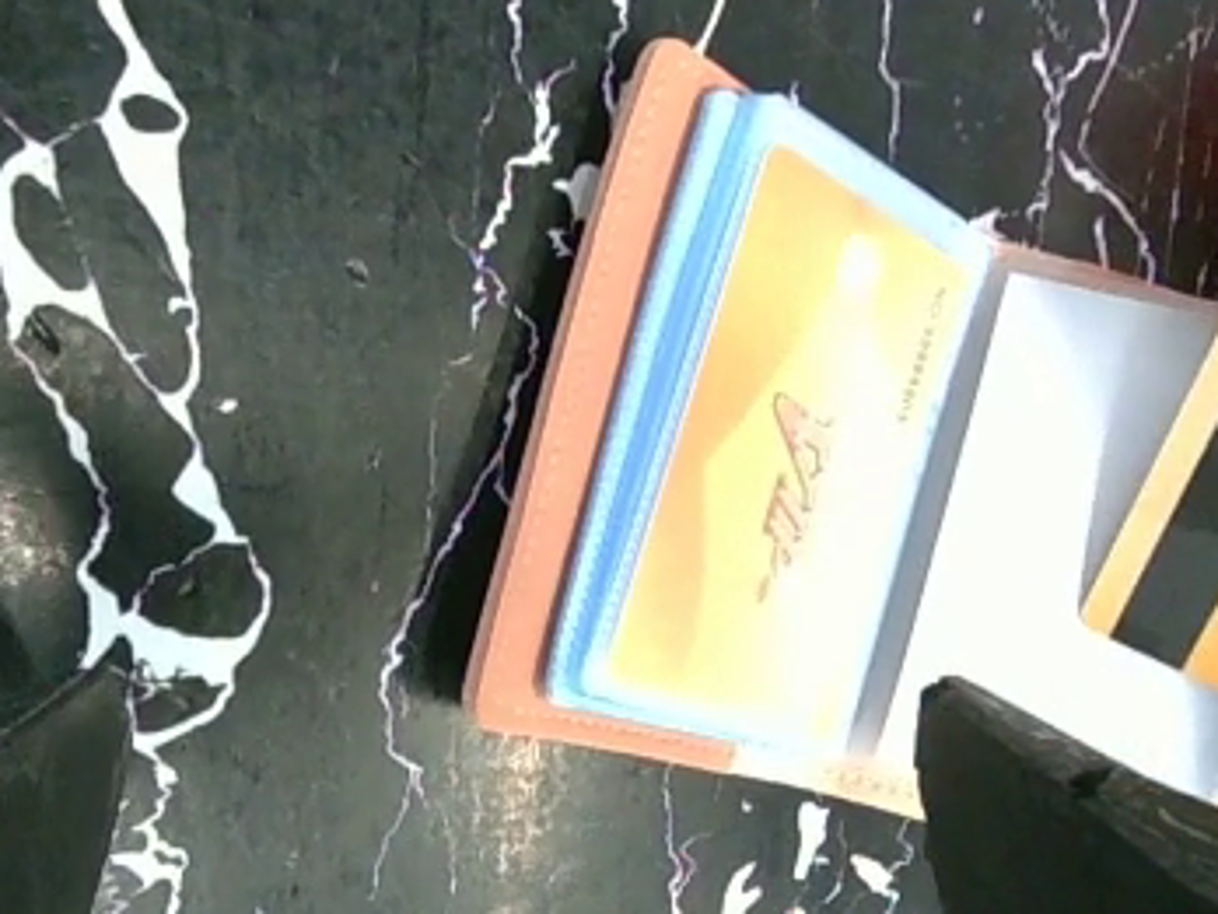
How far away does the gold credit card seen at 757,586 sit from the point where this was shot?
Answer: Approx. 8.5 inches
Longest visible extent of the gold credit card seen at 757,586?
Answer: Approx. 3.4 inches
